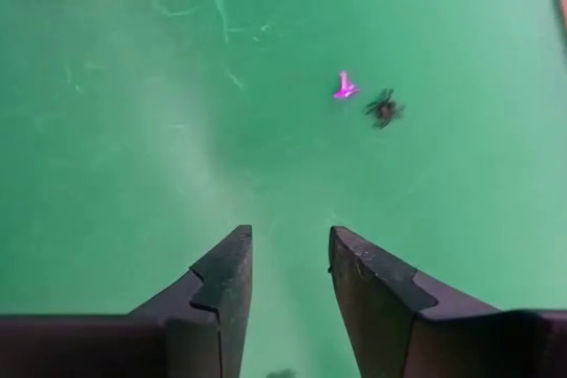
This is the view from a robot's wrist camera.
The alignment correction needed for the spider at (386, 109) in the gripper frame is 95 mm right and 15 mm up.
